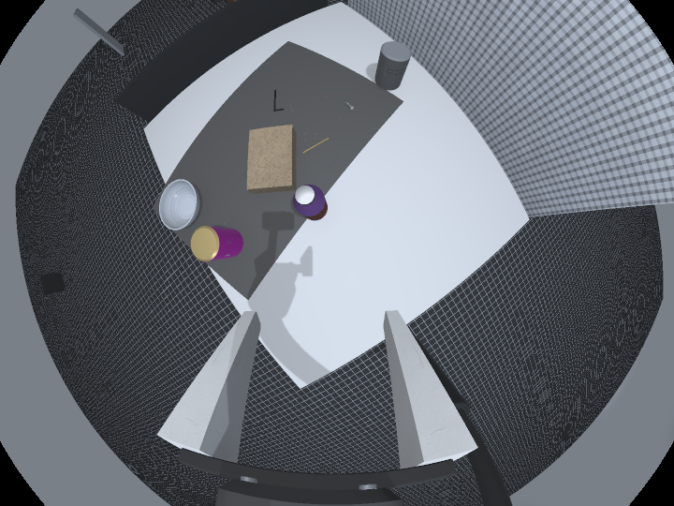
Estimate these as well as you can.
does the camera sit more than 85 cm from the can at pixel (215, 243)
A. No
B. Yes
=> A
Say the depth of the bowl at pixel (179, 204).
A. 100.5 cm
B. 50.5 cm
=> B
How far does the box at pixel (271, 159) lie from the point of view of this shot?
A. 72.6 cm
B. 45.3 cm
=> B
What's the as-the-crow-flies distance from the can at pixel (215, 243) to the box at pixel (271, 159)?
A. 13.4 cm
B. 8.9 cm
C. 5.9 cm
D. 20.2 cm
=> D
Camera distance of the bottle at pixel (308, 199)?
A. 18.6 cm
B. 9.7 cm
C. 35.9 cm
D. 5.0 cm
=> C
